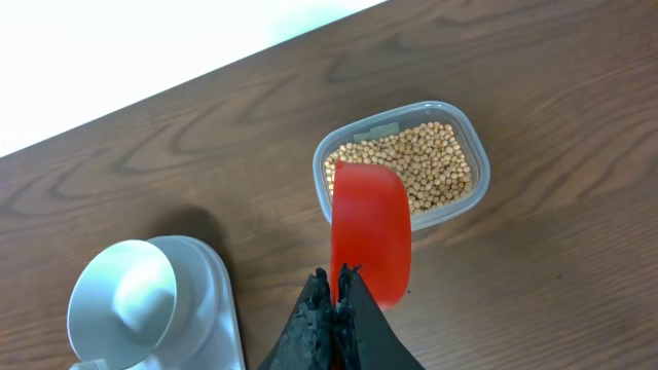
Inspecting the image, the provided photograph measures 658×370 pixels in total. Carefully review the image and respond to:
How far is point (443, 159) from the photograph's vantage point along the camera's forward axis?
0.337m

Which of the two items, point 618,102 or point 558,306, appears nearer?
point 558,306

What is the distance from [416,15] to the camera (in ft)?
1.551

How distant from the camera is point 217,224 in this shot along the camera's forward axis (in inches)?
16.37

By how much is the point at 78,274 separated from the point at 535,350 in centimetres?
53.6

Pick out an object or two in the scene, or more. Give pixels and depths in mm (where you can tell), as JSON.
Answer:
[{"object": "red plastic scoop", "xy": [371, 231]}, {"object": "small round tan-yellow beans", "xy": [422, 163], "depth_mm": 340}, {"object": "clear rounded-rectangular plastic tub", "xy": [481, 190]}]

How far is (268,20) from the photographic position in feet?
1.512

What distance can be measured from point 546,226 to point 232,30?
454 millimetres

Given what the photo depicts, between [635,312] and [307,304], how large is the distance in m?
0.374

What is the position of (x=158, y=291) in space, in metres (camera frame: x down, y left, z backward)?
(0.118, 0.182, -0.362)

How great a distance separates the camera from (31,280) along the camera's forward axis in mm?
445

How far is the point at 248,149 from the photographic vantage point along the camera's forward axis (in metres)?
0.445

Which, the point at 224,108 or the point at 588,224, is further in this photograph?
the point at 224,108

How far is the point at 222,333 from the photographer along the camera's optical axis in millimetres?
348

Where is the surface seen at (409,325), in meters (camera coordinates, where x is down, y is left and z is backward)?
(0.144, -0.085, -0.337)

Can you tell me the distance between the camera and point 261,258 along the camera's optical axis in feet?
1.277

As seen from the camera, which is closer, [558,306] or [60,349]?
[558,306]

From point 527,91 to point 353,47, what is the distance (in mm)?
233
